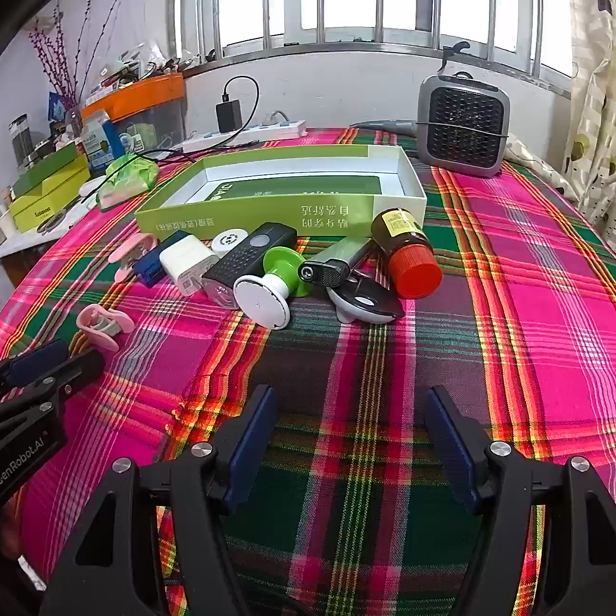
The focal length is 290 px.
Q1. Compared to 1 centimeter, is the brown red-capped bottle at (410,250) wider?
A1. Yes

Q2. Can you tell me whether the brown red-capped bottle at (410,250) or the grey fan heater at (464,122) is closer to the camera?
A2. The brown red-capped bottle is in front.

